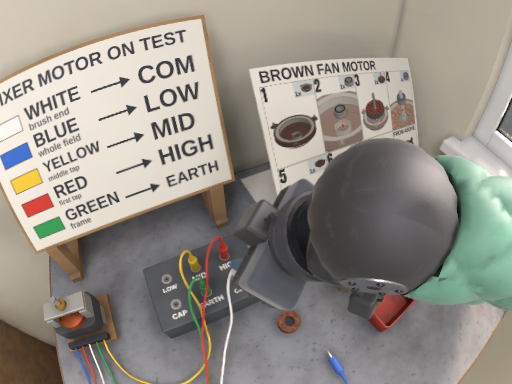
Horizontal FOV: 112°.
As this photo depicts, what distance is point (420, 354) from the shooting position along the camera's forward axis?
0.31m

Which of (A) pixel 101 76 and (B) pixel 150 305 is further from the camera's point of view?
(B) pixel 150 305

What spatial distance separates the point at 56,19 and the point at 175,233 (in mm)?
419

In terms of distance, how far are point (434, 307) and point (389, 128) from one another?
1.227 ft

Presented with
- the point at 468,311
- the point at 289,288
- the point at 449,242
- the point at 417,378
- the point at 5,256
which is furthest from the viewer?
the point at 5,256

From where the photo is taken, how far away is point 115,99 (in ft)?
1.01

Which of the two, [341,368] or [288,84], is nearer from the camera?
[341,368]

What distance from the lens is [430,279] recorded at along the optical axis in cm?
10.1

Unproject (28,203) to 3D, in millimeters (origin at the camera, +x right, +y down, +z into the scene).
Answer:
(-342, 17, 290)

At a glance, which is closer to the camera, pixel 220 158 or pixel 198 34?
pixel 198 34

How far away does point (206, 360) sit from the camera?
29.6cm

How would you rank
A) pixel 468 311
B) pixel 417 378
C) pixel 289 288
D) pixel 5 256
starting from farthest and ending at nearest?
pixel 5 256
pixel 468 311
pixel 417 378
pixel 289 288

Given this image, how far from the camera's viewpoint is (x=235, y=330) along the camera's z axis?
0.35 meters

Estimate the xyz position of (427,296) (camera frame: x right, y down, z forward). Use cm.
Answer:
(8.7, 5.3, 10.6)

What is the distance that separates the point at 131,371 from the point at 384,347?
0.39m

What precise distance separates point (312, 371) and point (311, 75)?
460mm

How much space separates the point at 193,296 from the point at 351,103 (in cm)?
42.0

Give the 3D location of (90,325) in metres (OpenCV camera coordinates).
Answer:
(-0.236, 0.190, 0.289)

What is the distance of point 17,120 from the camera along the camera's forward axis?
0.805 feet

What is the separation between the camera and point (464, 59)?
407mm

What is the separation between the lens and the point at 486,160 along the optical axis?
0.46 metres

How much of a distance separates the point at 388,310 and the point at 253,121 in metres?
0.45

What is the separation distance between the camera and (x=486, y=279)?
88 millimetres
